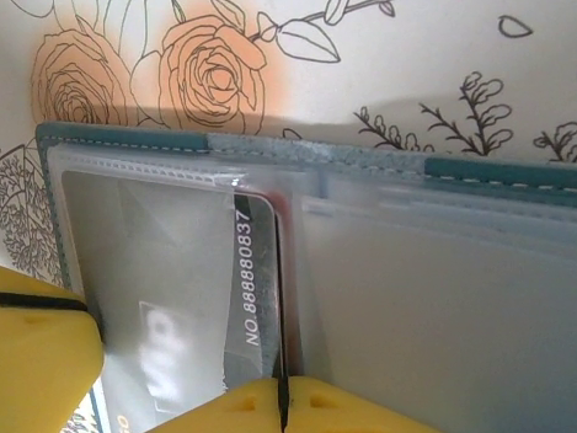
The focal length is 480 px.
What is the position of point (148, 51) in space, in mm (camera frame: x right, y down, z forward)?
(-28, -33, 96)

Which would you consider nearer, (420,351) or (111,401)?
(420,351)

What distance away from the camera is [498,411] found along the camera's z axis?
0.07m

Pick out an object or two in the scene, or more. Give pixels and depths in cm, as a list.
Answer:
- dark credit card (257, 281): 8.3 cm

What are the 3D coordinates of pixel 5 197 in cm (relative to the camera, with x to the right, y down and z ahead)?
(-8.7, -0.6, 14.5)

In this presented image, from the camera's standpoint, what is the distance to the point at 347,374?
0.08m

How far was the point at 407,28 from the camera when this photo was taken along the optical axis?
0.07 metres

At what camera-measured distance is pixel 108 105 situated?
0.352ft

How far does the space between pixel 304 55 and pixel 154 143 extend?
0.04m

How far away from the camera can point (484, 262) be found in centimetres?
6.3

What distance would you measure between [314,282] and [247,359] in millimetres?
23

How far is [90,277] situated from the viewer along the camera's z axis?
108 millimetres

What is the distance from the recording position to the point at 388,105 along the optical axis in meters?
0.07

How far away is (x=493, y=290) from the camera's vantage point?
64mm

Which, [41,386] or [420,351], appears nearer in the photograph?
[420,351]

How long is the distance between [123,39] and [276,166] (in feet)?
0.16

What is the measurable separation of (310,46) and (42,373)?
0.08 metres

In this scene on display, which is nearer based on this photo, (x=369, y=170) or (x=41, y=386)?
(x=369, y=170)
